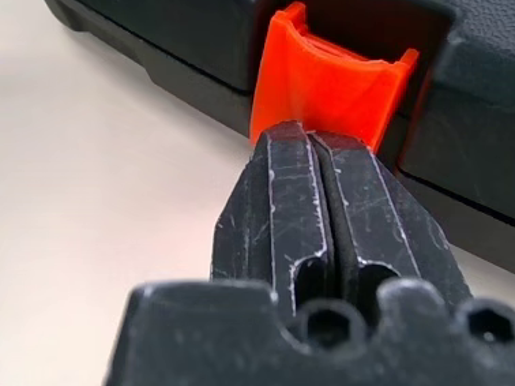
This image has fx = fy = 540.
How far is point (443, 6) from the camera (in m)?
0.092
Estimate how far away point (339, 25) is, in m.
0.105
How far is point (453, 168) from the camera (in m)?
0.104
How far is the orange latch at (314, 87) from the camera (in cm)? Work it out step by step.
Physical size ≈ 2.6 cm
Endpoints: (260, 65), (390, 118)
Apparent size = √((390 - 260)² + (118 - 65)²) = 140 px
Depth = focal length · physical size / apparent size = 540 · 2.6 / 140 = 10.0 cm
